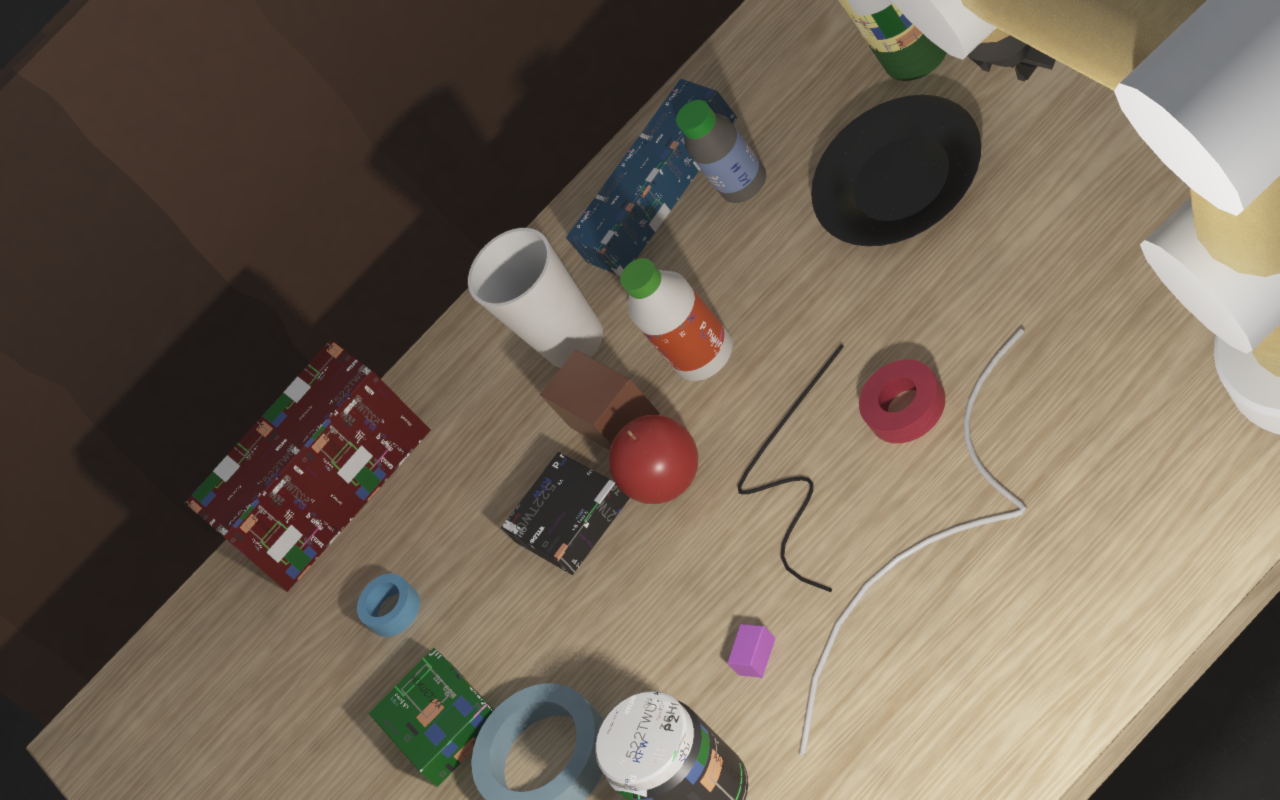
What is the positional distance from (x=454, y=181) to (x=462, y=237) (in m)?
0.06

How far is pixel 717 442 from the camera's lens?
239.9 cm

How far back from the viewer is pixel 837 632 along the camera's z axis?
7.357ft

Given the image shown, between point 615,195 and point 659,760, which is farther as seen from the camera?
point 615,195

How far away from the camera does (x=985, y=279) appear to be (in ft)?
7.74

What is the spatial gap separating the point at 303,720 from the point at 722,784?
43.5cm

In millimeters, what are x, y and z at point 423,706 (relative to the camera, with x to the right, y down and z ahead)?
(-170, 240, 2359)

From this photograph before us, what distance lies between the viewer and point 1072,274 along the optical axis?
91.40 inches

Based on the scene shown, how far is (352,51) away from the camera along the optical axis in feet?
8.84

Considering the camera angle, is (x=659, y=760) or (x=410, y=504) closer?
(x=659, y=760)

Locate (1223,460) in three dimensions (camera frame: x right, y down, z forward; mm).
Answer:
(421, 44, 2166)

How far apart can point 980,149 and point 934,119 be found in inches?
2.54

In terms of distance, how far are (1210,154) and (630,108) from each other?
1.24 meters

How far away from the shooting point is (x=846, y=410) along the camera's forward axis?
92.71 inches

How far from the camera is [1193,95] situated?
1.74 m

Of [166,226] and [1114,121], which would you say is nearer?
[1114,121]

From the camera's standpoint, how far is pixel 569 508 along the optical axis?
7.872 feet
